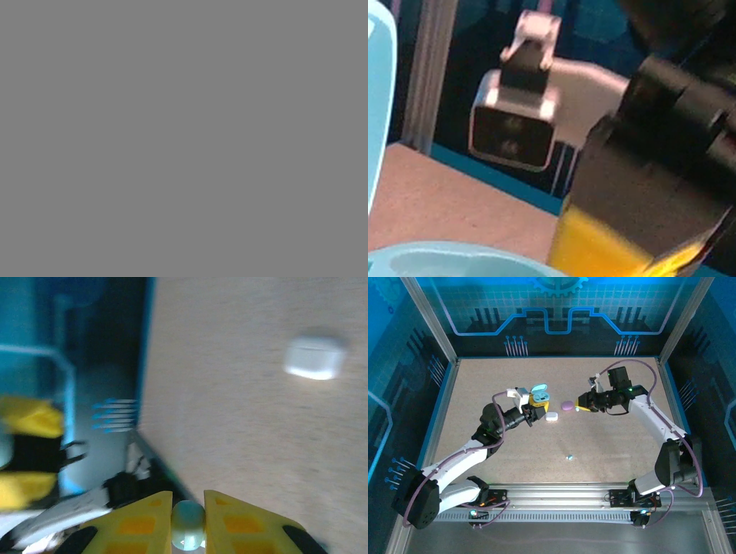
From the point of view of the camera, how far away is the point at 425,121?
0.905 m

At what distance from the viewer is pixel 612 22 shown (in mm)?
759

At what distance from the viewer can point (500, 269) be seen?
8.8cm

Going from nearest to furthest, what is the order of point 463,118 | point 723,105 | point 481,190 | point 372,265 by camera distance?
point 372,265, point 723,105, point 481,190, point 463,118

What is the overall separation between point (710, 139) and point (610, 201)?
0.046m

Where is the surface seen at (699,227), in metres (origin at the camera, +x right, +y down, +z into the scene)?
(0.053, 0.033, 0.212)

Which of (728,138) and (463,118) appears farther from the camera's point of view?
(463,118)

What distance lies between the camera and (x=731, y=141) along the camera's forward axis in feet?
0.741

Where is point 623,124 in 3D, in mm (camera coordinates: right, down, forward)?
(29, -6, 240)

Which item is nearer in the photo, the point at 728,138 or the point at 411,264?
the point at 411,264

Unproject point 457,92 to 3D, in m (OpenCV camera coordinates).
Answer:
(-0.153, -0.074, 0.890)

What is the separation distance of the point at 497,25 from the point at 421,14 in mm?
122

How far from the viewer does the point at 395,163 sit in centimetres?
80.2

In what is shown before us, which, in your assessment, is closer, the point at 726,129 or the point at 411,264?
the point at 411,264

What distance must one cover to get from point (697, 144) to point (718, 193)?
20mm

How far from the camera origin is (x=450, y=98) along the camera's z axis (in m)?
0.898

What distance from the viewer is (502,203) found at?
77.0 cm

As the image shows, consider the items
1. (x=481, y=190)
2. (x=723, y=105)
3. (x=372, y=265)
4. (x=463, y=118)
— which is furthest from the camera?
(x=463, y=118)

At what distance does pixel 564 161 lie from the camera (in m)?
0.830

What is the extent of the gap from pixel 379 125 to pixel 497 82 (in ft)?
0.590

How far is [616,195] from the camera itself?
0.214 m

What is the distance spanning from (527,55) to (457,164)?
2.173 feet

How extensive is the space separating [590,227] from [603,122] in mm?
54
